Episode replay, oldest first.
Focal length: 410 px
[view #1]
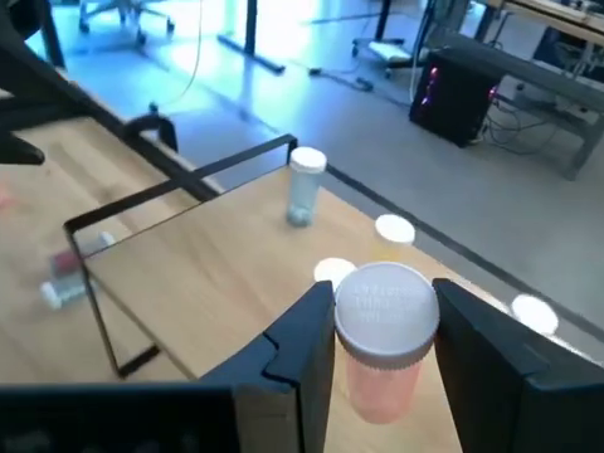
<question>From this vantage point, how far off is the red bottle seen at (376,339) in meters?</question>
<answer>It's roughly 0.09 metres from the lens.</answer>
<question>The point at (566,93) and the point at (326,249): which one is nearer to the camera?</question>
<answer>That would be the point at (326,249).</answer>
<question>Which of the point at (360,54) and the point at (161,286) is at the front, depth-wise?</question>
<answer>That's the point at (161,286).</answer>
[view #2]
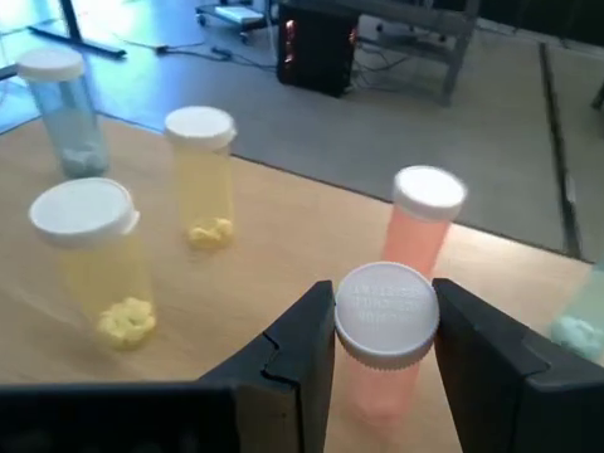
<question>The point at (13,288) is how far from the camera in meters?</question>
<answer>The point at (13,288) sits about 0.18 metres away.</answer>
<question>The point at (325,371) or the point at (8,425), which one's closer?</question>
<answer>Pretty sure it's the point at (8,425).</answer>
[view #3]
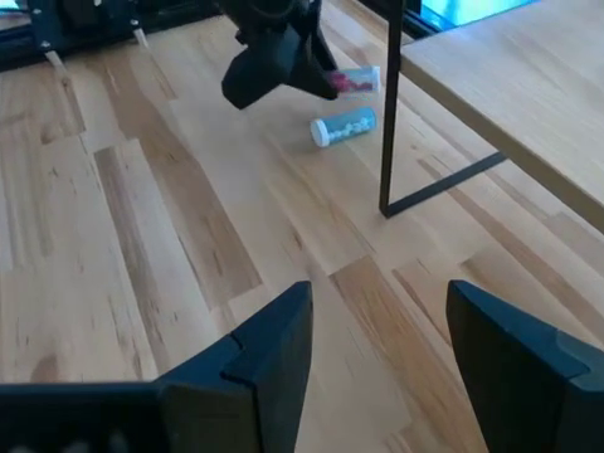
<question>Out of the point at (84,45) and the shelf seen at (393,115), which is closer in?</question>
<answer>The shelf seen at (393,115), I think.</answer>
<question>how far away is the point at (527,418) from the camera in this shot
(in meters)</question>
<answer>I'd say 0.06 metres.</answer>
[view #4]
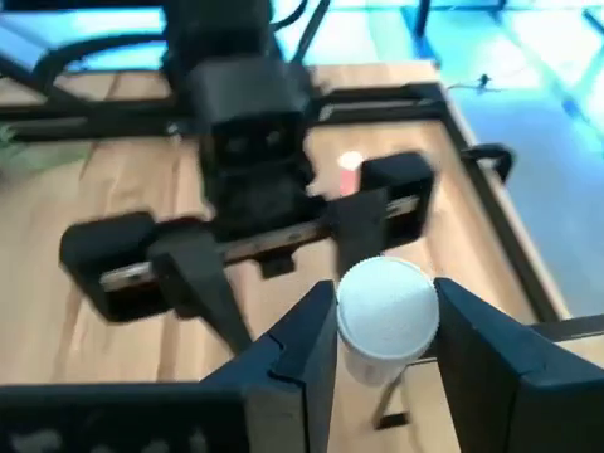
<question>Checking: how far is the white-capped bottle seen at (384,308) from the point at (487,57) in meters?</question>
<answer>About 2.75 metres, straight-line.</answer>
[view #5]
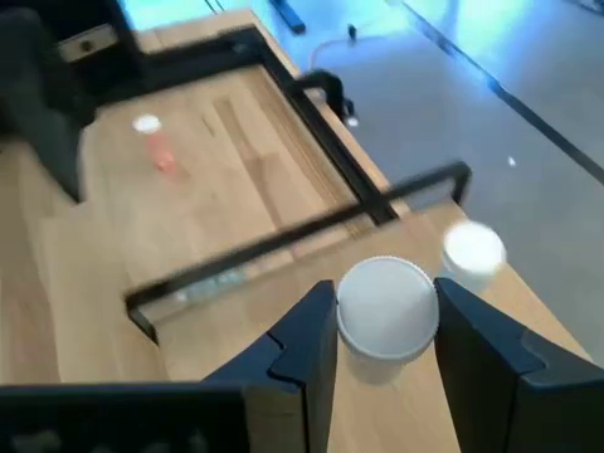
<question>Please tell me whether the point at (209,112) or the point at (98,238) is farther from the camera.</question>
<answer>My answer is the point at (209,112).</answer>
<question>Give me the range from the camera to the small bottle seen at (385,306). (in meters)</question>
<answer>About 0.09 metres.</answer>
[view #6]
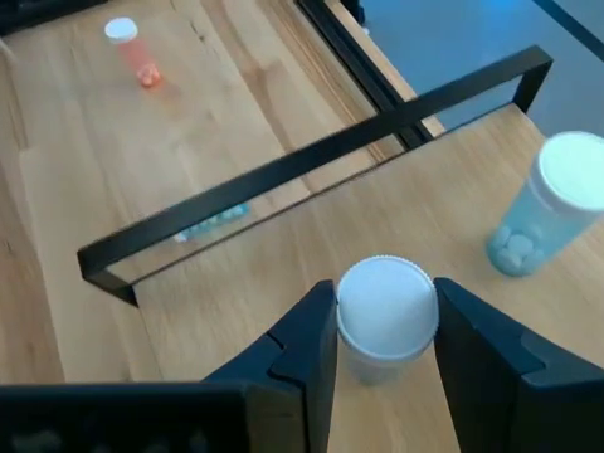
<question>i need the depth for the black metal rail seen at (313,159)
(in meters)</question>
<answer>I'd say 0.15 metres.</answer>
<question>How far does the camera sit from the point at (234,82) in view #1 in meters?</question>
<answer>It's roughly 2.89 metres from the lens.</answer>
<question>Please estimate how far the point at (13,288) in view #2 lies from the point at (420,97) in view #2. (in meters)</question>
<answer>Roughly 2.87 metres.</answer>
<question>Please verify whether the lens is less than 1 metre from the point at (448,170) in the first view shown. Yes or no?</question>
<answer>No</answer>
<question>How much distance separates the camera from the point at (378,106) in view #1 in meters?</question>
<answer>It's roughly 2.92 metres from the lens.</answer>
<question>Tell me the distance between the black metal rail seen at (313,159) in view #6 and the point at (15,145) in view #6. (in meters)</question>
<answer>It comes to 0.39 metres.</answer>
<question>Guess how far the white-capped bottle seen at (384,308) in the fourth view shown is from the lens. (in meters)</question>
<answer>That's 0.09 metres.</answer>
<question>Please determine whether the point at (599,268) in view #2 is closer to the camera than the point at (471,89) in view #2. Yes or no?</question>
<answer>Yes</answer>
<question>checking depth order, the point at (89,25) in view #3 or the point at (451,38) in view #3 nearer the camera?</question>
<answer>It looks like the point at (451,38) in view #3 is nearer.</answer>
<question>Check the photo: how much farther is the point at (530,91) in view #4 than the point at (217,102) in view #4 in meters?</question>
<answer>By about 1.97 metres.</answer>
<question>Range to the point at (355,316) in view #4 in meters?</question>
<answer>I'd estimate 0.09 metres.</answer>
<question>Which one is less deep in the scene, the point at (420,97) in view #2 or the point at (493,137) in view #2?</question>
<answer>I'd say the point at (493,137) in view #2.</answer>
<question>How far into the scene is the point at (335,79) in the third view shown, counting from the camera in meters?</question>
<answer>Estimated at 0.40 metres.</answer>
